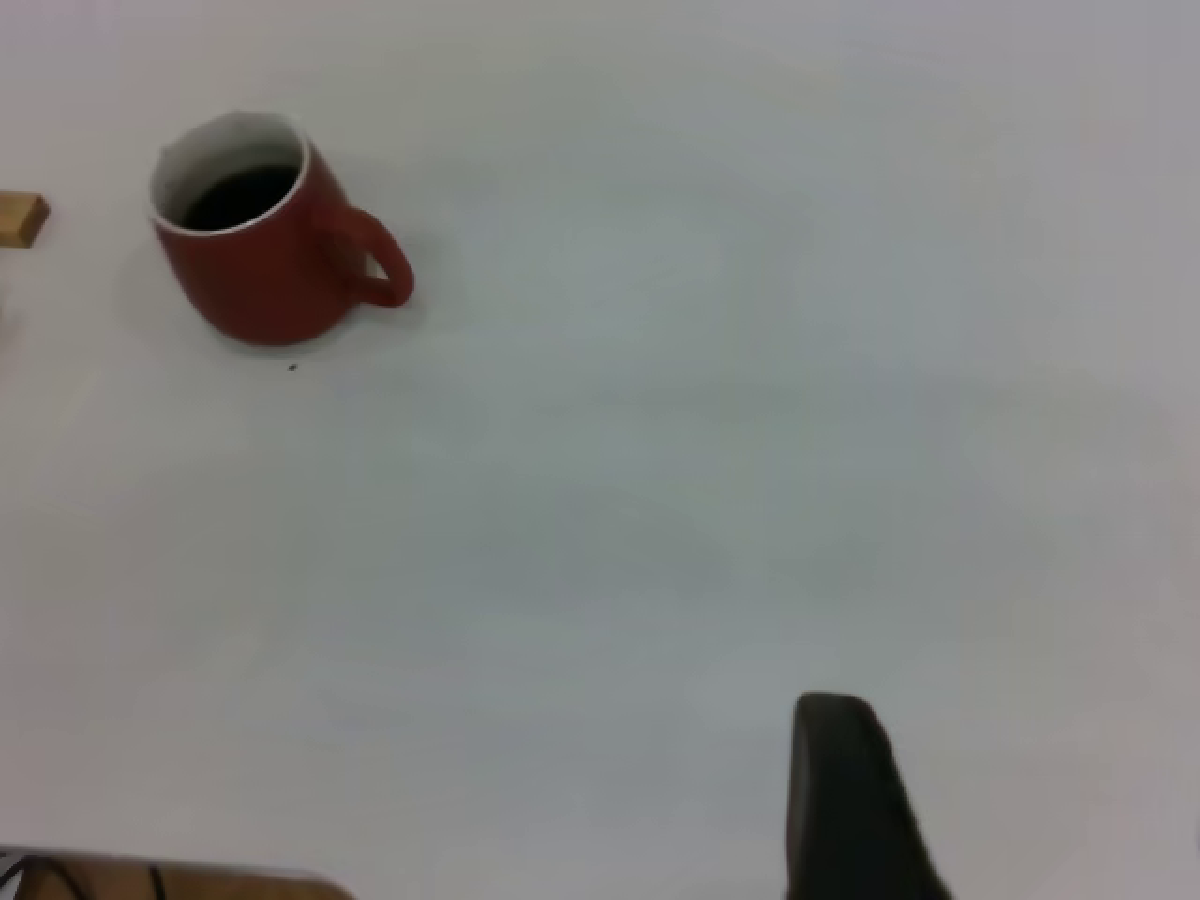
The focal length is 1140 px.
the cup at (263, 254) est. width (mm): 90
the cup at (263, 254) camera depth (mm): 536
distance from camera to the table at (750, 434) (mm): 547
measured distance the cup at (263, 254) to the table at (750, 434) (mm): 245
